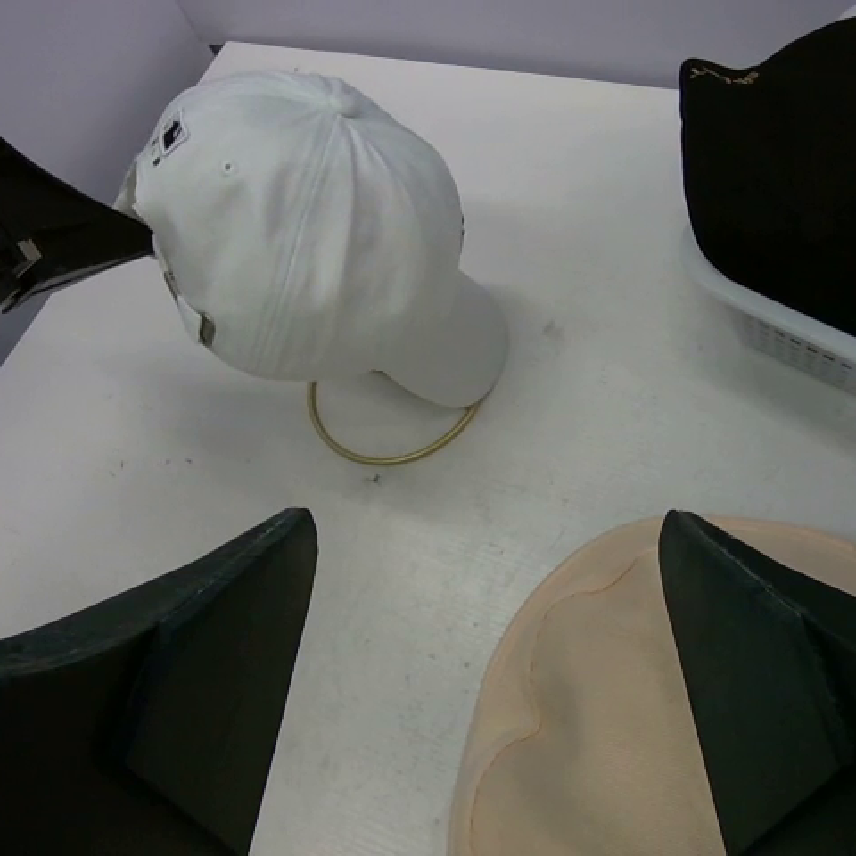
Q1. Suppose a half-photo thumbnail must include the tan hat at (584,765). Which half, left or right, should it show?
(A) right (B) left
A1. A

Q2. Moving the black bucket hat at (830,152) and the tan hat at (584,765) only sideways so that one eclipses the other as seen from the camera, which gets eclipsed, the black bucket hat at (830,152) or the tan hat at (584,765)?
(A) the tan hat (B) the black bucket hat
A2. B

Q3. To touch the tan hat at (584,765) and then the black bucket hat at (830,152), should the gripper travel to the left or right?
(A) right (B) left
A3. A

